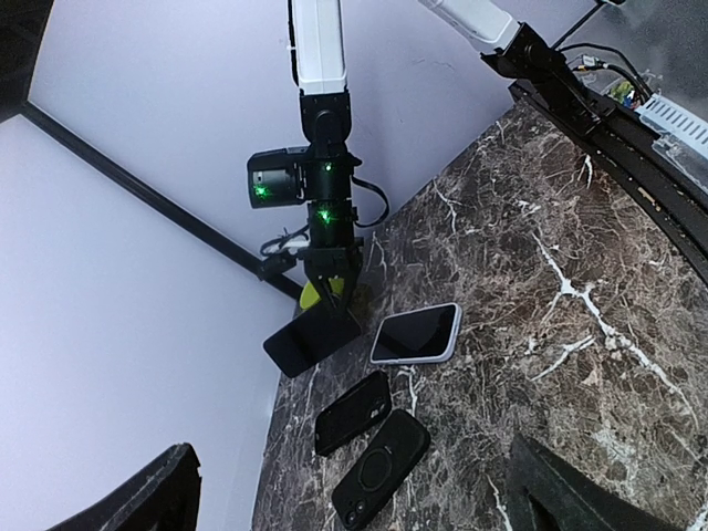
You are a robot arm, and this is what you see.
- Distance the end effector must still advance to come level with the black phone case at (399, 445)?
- 21.0 centimeters more.
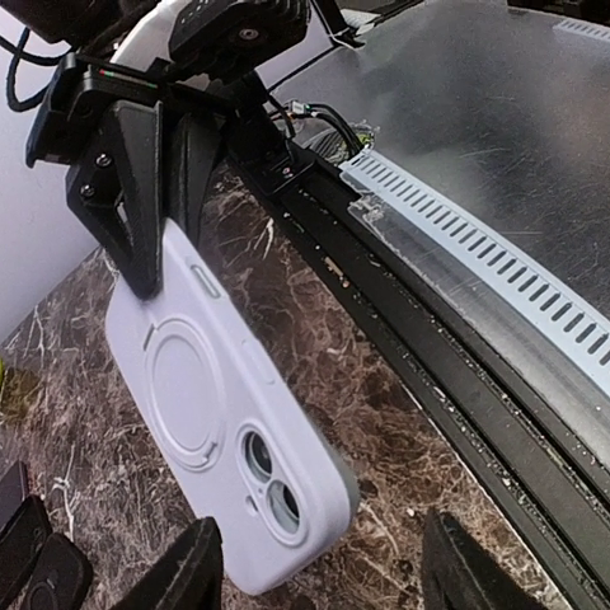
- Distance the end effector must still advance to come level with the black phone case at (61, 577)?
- 10.4 centimeters more.
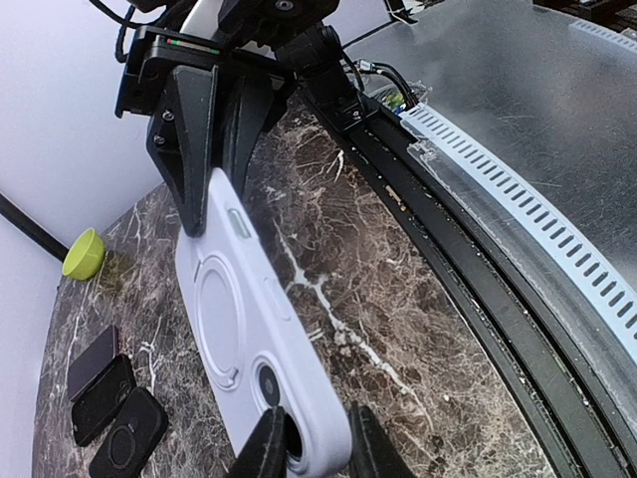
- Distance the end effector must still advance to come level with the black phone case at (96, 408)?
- 17.1 centimeters more.
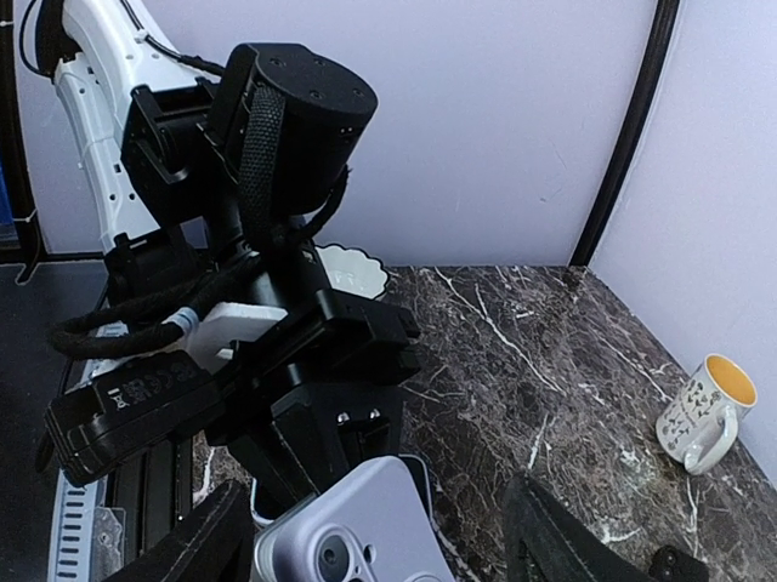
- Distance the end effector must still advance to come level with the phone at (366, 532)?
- 1.3 centimeters more.
